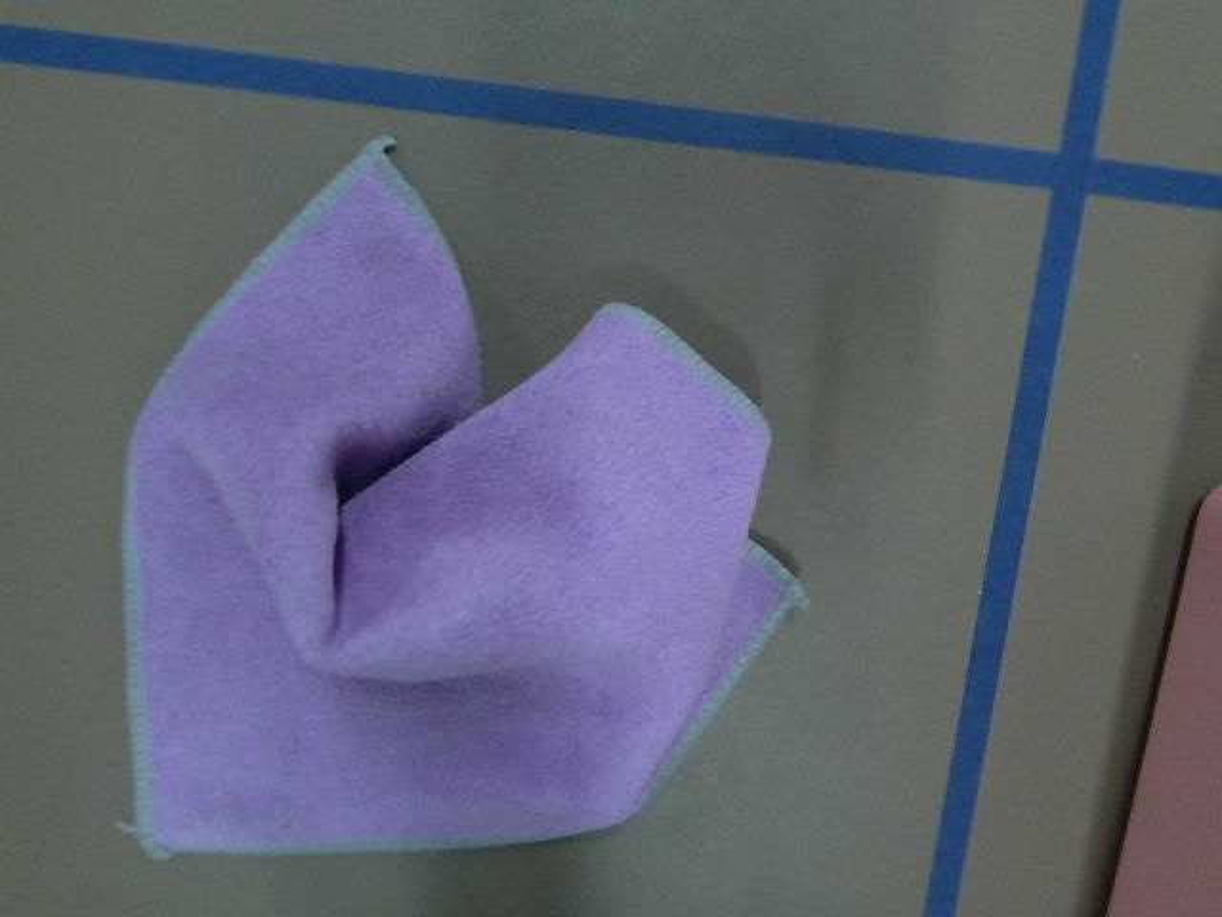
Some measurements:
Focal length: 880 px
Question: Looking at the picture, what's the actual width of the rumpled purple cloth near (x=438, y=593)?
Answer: ~17.6 centimetres.

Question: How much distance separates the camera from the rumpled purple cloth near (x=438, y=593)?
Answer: ~20.3 centimetres.

